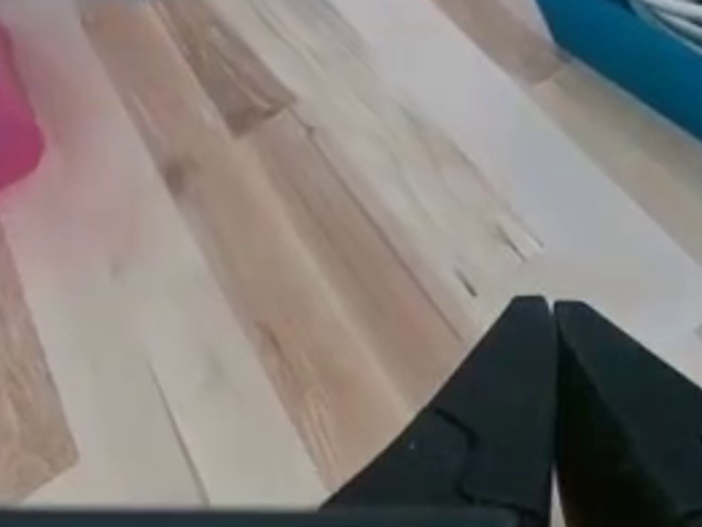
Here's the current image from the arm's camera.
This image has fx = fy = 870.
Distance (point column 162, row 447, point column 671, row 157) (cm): 25.8
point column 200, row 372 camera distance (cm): 41.1
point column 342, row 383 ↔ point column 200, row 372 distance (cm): 7.0
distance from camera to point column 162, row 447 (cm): 39.8
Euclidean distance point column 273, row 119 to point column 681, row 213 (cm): 22.3
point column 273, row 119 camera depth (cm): 47.5
